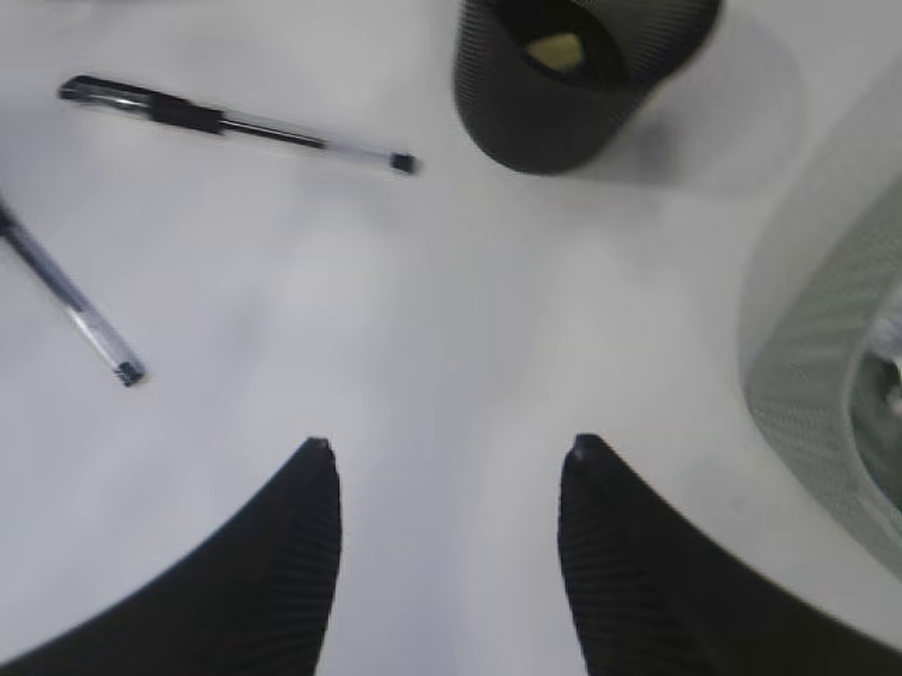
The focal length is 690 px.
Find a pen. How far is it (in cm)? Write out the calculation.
Position in the image: (86, 90)
Edge pixels: (64, 84), (415, 168)
Apparent span = sqrt((415 - 64)^2 + (168 - 84)^2) = 361 px
Actual span: about 15.2 cm
Depth = focal length * actual span / apparent span = 690 * 15.2 / 361 = 29.1 cm
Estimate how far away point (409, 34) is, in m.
0.310
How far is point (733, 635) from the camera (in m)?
0.064
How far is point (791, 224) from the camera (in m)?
0.314
